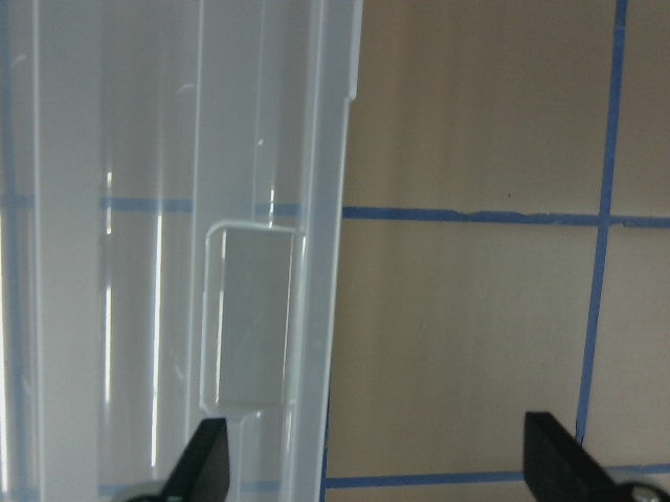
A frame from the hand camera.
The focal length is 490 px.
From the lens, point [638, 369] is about 44.6 centimetres away.
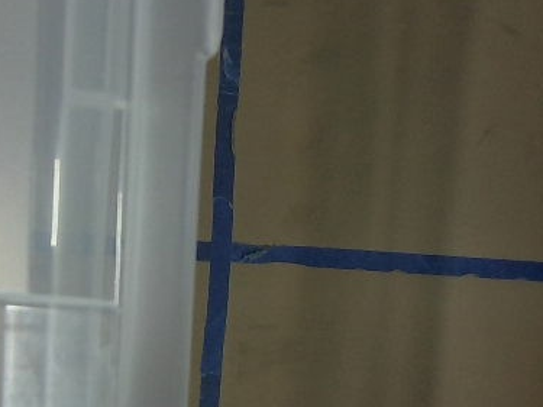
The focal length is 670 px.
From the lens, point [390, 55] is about 32.0 centimetres away.
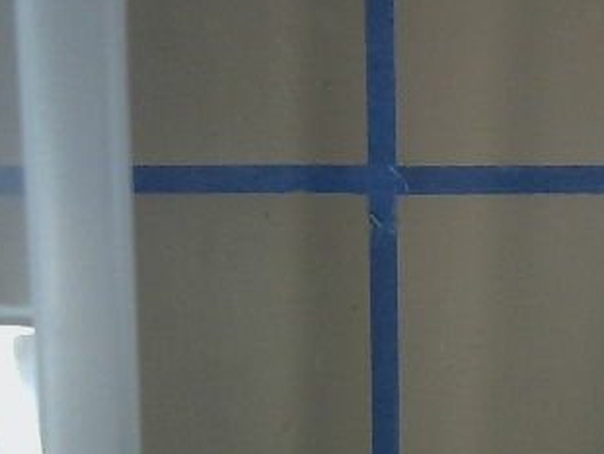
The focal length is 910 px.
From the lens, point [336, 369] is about 32.7 centimetres away.
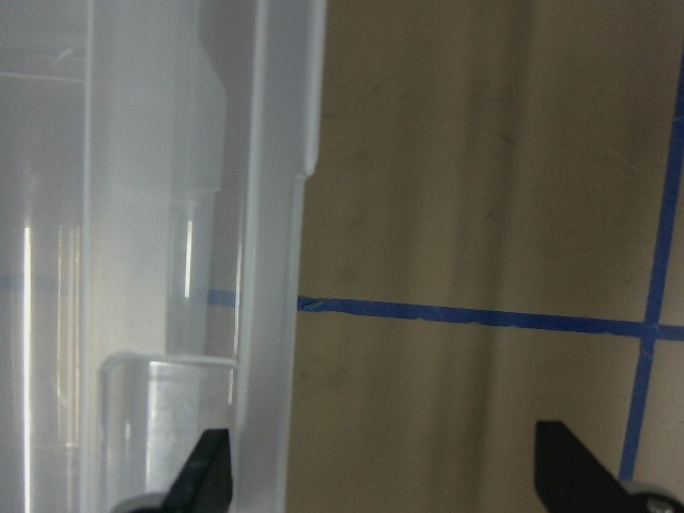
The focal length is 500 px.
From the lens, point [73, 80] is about 30.2 centimetres away.
